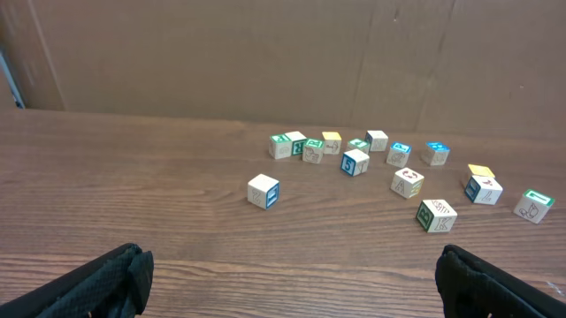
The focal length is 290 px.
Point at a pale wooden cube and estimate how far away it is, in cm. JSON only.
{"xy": [437, 215], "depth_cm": 34.1}
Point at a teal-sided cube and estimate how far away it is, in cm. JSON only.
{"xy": [297, 138], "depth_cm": 48.9}
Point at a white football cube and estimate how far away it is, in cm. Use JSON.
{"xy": [484, 190], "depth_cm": 40.2}
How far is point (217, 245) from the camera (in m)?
0.32
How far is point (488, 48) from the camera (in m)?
0.55
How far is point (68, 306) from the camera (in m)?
0.07
